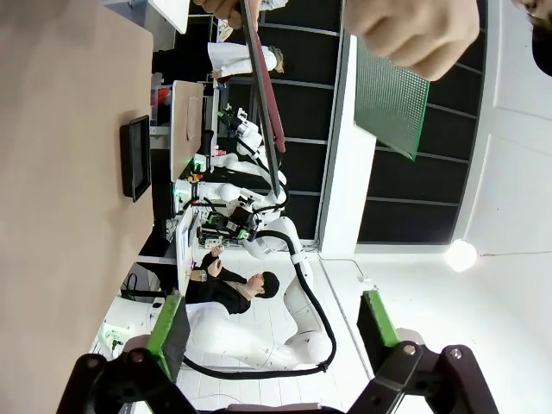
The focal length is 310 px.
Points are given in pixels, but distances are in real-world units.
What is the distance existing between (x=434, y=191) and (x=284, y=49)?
3642 millimetres

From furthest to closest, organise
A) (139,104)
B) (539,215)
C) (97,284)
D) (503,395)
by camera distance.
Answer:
(539,215) → (503,395) → (139,104) → (97,284)

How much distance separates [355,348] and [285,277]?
63.74 inches

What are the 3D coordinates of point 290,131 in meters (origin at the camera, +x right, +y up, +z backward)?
(0.225, 1.243, -4.748)

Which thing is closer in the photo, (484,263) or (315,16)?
(315,16)

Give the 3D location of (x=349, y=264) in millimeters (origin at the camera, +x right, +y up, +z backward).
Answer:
(1269, -904, -5218)

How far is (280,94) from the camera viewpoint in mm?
4496

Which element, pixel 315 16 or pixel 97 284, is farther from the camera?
pixel 315 16

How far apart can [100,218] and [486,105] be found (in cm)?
603.8

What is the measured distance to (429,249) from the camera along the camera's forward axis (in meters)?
5.68

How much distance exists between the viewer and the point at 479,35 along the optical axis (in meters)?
4.11

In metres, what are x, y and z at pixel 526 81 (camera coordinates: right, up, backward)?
(3.881, 2.014, -3.400)

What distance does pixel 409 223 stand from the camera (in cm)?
554.6

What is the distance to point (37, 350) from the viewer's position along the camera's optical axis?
29.7 centimetres

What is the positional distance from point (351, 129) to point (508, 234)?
311.0 cm

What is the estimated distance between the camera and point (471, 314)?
12.825 ft

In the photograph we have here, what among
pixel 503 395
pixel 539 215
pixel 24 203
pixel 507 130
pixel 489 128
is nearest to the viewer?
pixel 24 203

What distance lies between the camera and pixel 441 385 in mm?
88

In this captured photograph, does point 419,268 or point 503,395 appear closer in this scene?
point 503,395

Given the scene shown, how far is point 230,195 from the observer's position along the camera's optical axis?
6.322 ft

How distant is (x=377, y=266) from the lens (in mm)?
5145

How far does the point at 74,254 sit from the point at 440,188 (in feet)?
19.54

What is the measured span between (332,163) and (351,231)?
1248 millimetres
